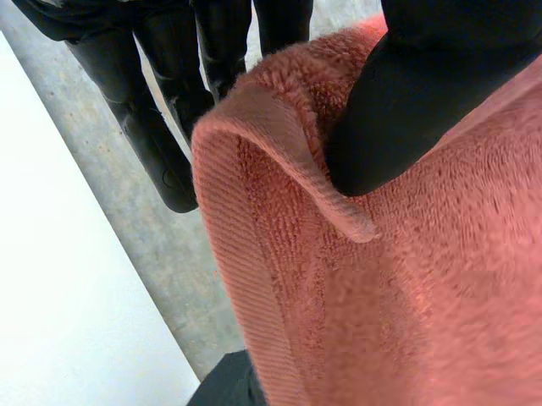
How far away does pixel [146, 289] sit from the point where this was shot? In inches, please. Tell me briefly.
Pixel [146, 289] sits 28.4 in from the camera.
For pixel [118, 279] and pixel [102, 370], how much farther from the camera is the first? In inches, please. Tell me briefly.
The front-to-back separation from pixel [102, 370] back to pixel [118, 279] is 3.5 in.
Can you see whether pixel [33, 179] or pixel [216, 319] is farther from the camera? Tell me briefly.
Depth comparison of pixel [33, 179] and pixel [216, 319]: the farther is pixel [216, 319].
How far does pixel [178, 353] lie from the point of view of this shot? In inches, please. Tell me briefly.
The z-distance from the camera to pixel [178, 353] is 28.9 in.
How far from the camera would you say pixel [96, 378] is? In inches, please. Tell me briefly.
In this image, the depth of pixel [96, 378] is roughly 22.4 in.
